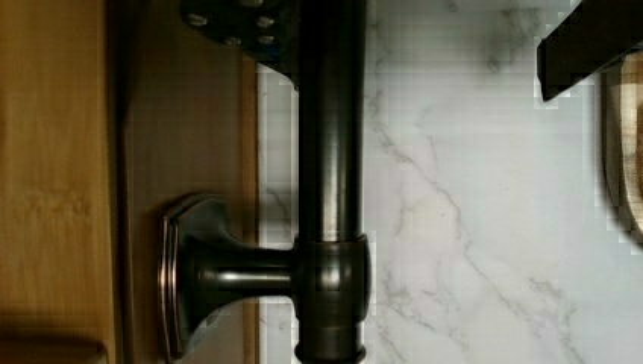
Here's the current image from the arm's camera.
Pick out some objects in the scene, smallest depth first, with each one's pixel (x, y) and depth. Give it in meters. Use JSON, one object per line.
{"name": "wooden cabinet", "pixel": [114, 112], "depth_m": 0.113}
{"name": "dark bronze bar handle", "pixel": [203, 269], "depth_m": 0.150}

